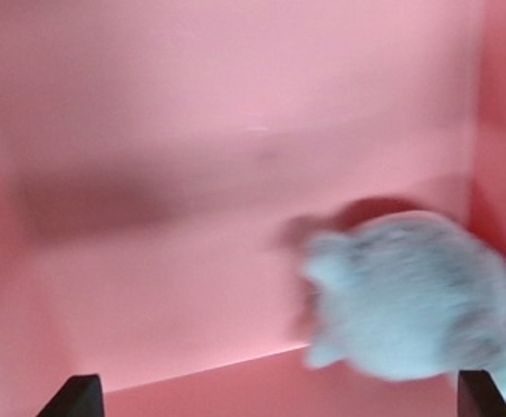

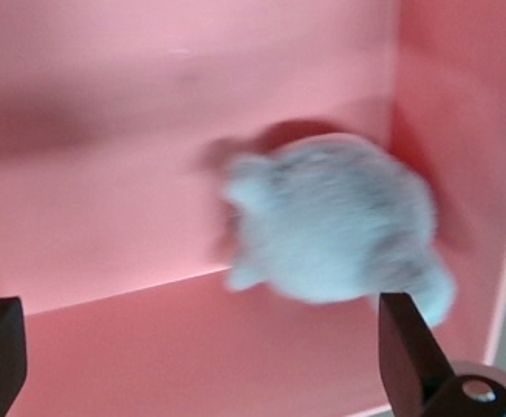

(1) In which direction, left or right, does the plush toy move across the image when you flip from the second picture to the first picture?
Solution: Right.
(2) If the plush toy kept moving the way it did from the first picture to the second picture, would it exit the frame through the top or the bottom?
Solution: The top.
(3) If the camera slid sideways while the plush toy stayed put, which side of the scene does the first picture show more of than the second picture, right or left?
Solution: Left.
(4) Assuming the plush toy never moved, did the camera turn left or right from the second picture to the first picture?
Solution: Left.
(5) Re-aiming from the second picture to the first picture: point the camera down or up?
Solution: Up.
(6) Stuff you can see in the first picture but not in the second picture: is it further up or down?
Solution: Up.
